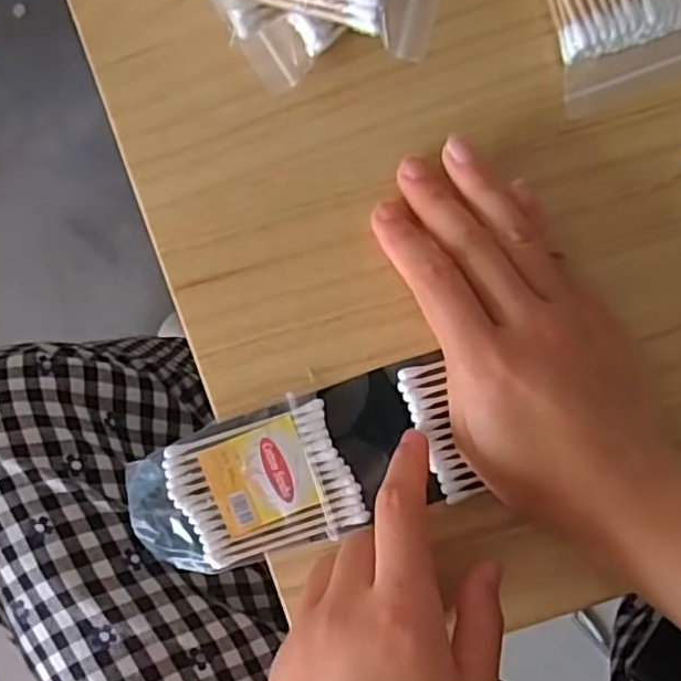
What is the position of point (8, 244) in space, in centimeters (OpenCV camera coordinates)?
(-41.0, -11.2, 87.3)

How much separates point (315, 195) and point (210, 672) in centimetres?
21.6

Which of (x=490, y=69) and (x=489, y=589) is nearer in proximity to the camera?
(x=489, y=589)

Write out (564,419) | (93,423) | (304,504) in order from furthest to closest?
1. (93,423)
2. (304,504)
3. (564,419)

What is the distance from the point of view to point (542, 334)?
10.44 inches

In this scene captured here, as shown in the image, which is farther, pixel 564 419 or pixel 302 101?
pixel 302 101

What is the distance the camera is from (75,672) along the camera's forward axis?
11.29 inches

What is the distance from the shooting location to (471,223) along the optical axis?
0.933 ft

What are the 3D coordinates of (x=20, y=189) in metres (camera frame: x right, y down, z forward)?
(-0.389, -0.177, 0.871)

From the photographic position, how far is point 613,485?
253mm

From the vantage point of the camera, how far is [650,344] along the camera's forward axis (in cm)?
30.3

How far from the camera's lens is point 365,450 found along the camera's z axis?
11.75 inches

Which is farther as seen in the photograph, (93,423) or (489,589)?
(93,423)

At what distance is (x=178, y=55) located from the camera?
31.7 centimetres

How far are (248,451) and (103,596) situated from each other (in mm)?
92

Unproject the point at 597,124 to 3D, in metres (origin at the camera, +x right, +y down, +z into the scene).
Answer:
(0.105, -0.086, 0.314)

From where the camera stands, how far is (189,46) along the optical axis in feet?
1.04

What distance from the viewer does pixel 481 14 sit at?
1.048 feet

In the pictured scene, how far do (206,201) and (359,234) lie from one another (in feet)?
0.22

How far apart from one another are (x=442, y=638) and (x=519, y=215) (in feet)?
0.53

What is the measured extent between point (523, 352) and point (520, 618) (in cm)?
12.2

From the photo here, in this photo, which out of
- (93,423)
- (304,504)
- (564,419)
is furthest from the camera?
(93,423)

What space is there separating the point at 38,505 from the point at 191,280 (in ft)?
0.40
